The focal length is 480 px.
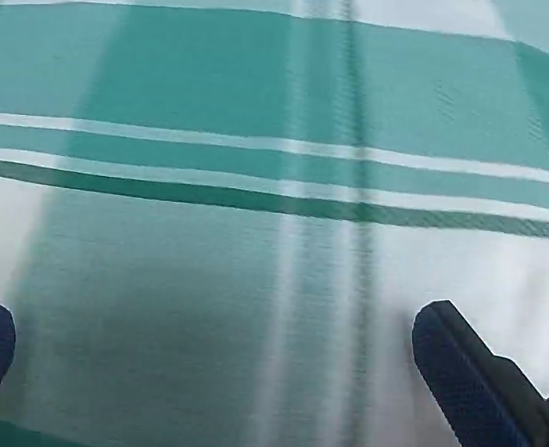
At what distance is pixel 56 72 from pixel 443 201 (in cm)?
15.1

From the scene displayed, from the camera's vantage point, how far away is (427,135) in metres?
0.164

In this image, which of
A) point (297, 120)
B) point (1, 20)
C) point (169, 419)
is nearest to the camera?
point (169, 419)

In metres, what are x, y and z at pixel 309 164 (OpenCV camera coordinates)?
(0.011, -0.019, 0.155)

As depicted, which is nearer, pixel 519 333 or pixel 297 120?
pixel 519 333

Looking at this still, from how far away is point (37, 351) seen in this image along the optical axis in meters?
0.117

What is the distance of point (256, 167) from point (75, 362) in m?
0.081

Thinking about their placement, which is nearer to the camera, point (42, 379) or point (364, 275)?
point (42, 379)

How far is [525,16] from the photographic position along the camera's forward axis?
211 mm

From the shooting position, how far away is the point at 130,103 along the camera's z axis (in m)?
0.164

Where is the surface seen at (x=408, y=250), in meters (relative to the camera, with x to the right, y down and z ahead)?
(0.040, 0.008, 0.141)

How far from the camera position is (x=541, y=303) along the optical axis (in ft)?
0.440

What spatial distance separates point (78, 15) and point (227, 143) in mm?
103

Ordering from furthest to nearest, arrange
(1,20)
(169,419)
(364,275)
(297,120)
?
(1,20), (297,120), (364,275), (169,419)

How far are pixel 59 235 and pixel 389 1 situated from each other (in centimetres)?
17.6

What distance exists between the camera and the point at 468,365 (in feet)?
0.296

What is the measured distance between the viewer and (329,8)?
0.199 meters

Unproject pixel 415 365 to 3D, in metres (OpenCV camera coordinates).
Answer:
(0.039, 0.039, 0.124)

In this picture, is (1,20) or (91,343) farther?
(1,20)

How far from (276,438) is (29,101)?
0.145 m

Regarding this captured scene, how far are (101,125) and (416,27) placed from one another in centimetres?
14.1

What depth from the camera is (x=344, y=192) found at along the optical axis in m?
0.150

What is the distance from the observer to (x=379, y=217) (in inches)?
5.76
